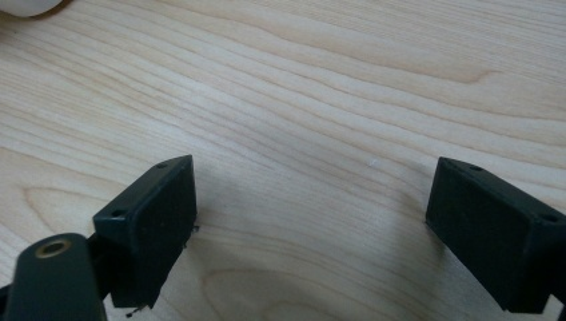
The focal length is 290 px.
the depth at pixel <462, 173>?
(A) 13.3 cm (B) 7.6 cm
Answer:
B
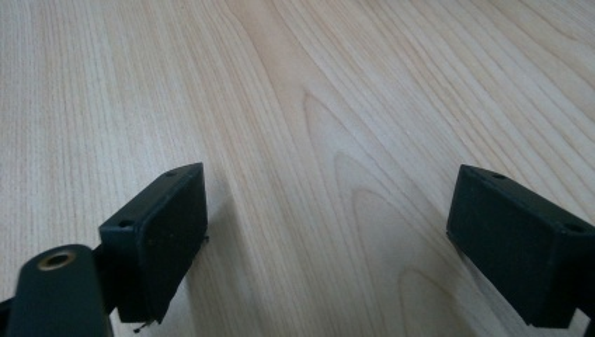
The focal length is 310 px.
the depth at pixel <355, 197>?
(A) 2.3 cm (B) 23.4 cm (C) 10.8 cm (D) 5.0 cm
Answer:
C
